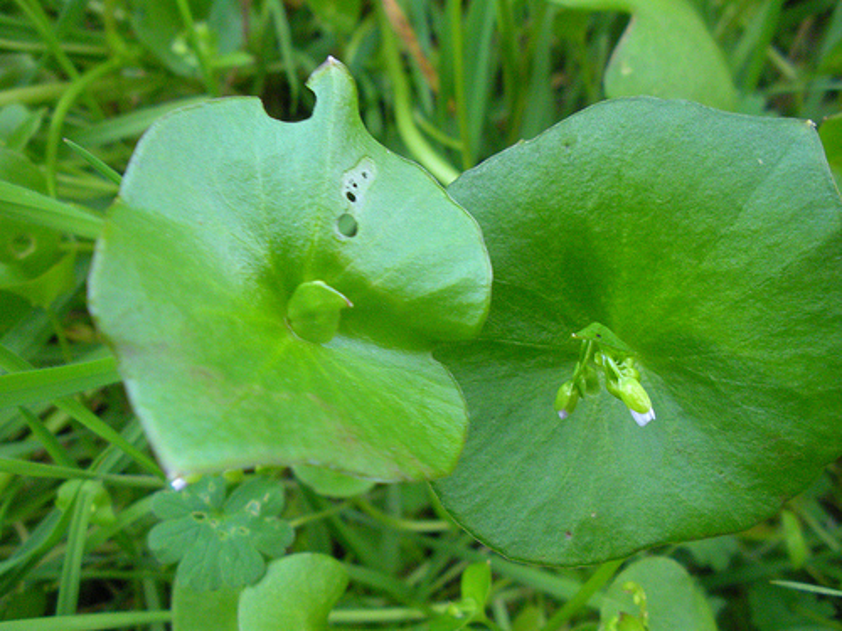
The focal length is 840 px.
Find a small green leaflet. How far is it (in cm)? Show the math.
Pixel: (221, 532)
Endpoints: (150, 542), (285, 522)
Apparent span = √((285 − 150)² + (542 − 522)²) = 136 px
Real span ≈ 1.8 cm
Depth = focal length × real span / apparent span = 840 × 1.8 / 136 = 11.1 cm
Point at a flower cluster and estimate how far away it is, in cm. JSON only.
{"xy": [612, 376], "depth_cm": 9.1}
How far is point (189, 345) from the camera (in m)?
0.08
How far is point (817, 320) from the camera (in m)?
0.09
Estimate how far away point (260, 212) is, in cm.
8.8
